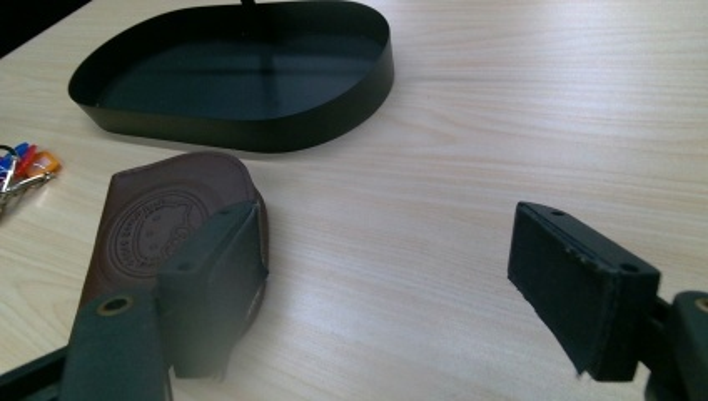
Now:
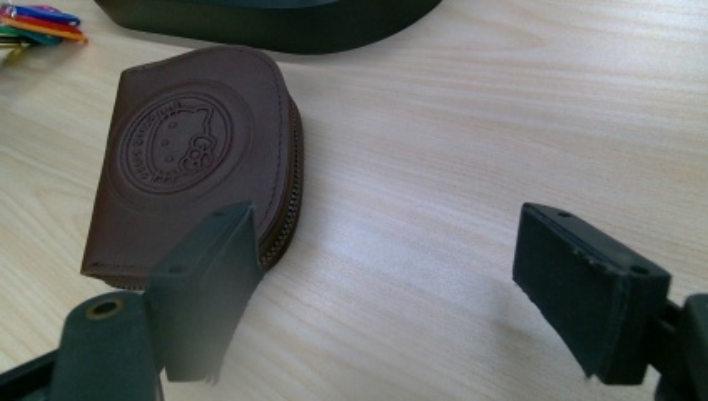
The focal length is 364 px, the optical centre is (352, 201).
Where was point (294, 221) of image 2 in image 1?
[260, 294]
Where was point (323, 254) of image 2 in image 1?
[285, 322]
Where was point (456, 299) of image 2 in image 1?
[397, 352]
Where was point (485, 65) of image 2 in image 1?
[413, 159]
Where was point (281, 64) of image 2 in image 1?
[248, 163]
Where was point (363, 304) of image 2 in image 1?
[320, 363]
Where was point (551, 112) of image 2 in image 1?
[464, 194]
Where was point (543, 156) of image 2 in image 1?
[460, 228]
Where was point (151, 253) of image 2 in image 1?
hidden
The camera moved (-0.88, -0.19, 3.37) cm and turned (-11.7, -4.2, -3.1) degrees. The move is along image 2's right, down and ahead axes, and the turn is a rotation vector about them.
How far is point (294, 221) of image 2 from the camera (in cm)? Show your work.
Same point in image 1: (260, 294)
Lens distortion: small
Without the rotation = (260, 294) rotated by (11.7, 4.2, 3.1) degrees = (288, 213)
Shift in y = 213 - 221 = -8 px, too small to triangulate
Depth by eye ≈ 14.9 cm
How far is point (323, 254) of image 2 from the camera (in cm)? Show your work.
Same point in image 1: (285, 322)
Lens distortion: small
Without the rotation = (285, 322) rotated by (11.7, 4.2, 3.1) degrees = (311, 240)
Shift in y = 240 - 254 = -14 px
Pixels from centre = 240 - 201 = 39 px
Depth = (focal length * move down - pixels from centre * move ahead) / shift = (364 * (-0.19) - 39 * 3.37) / (-14) = (-69.16 - 131.43) / (-14) = -200.59 / (-14) = 14.3 cm
